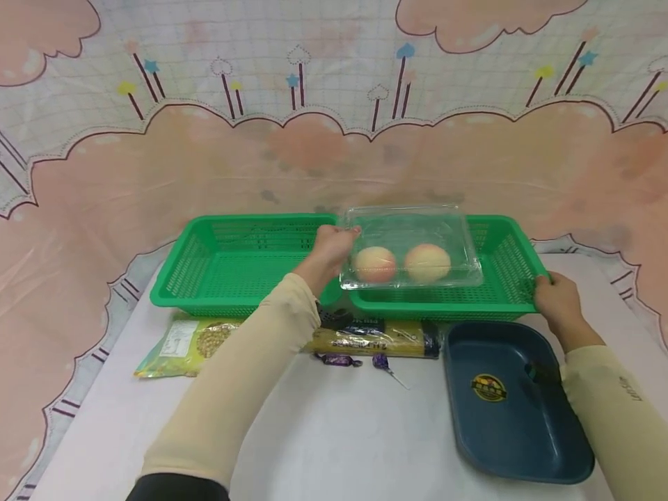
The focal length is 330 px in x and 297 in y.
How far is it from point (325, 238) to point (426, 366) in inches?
12.04

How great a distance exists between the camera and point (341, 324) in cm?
45.8

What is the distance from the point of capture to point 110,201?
608 millimetres

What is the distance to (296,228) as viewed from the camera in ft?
2.542

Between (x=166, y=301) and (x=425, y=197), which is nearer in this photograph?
(x=166, y=301)

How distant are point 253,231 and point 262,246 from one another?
47 millimetres

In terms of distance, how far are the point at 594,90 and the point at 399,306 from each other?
0.478 meters

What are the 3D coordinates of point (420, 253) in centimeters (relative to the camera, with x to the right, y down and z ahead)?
(14.0, 0.6, 54.6)

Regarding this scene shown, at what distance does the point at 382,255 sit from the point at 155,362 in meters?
0.444

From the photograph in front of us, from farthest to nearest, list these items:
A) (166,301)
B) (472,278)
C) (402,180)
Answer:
1. (402,180)
2. (166,301)
3. (472,278)

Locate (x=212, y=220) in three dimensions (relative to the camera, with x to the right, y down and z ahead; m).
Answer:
(-0.273, -0.075, 0.746)

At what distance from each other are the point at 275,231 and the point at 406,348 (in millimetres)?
403

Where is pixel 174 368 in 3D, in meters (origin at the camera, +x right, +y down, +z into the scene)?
(-0.275, 0.226, 0.571)

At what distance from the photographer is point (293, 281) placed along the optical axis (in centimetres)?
42.9

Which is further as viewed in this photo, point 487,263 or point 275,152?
point 487,263

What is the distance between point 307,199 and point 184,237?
0.894 feet

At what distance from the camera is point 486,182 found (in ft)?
2.154

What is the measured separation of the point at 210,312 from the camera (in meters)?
0.647

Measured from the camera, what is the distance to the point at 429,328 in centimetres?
61.7

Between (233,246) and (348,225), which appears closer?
(348,225)

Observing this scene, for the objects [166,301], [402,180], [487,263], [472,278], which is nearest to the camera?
[472,278]

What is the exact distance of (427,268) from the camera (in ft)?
1.775

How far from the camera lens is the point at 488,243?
74.0 centimetres
